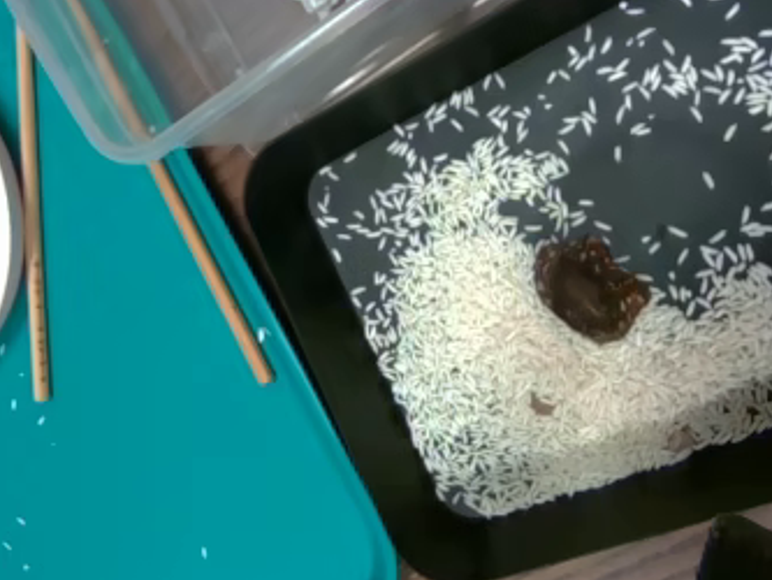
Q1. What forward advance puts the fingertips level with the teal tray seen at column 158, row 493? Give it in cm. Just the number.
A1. 22.5

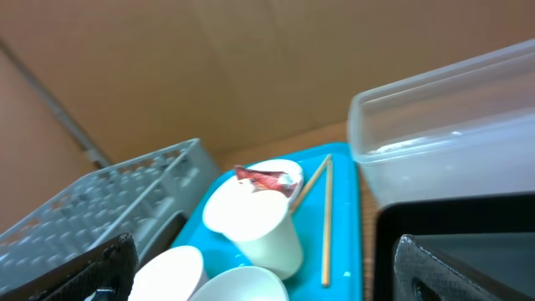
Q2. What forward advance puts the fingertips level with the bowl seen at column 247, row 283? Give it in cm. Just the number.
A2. 12.5

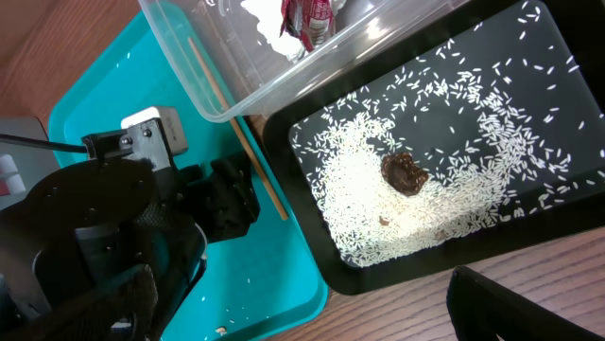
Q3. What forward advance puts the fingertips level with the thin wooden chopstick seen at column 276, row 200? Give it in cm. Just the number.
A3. 22.1

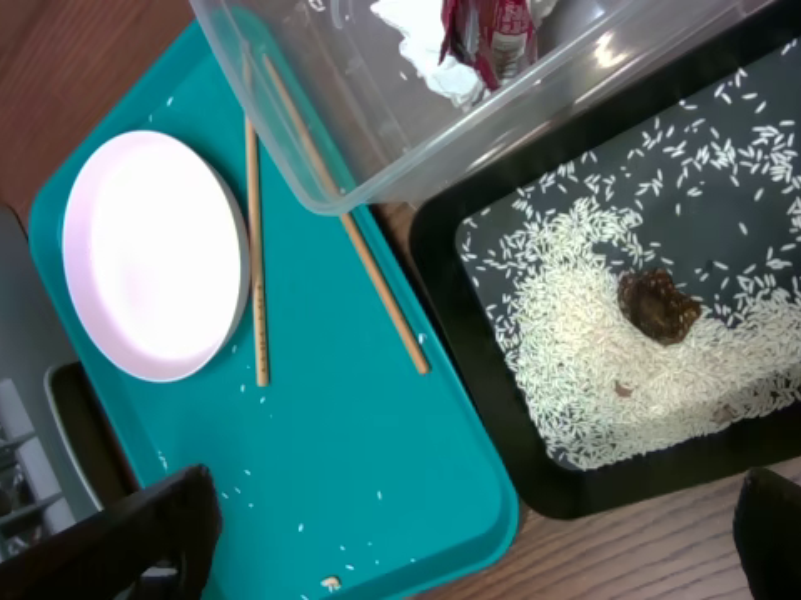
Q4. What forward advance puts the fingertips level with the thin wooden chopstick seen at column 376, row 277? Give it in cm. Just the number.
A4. 25.2

